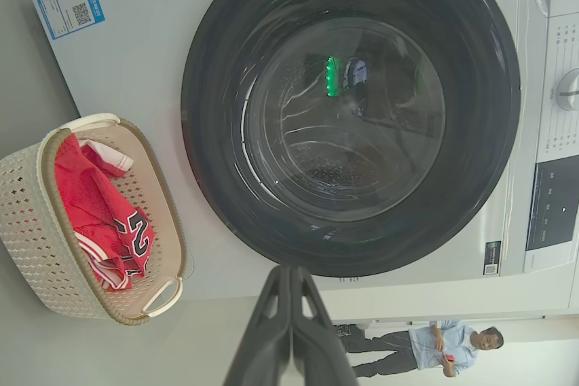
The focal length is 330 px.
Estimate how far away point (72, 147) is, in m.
0.436
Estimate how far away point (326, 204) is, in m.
0.607
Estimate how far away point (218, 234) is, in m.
0.649
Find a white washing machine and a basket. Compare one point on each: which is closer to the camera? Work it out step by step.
White washing machine: pixel (363, 112), depth ≈ 56.1 cm
Basket: pixel (20, 188), depth ≈ 39.3 cm
Compare the depths: 39.3 < 56.1
Closer to the camera: basket
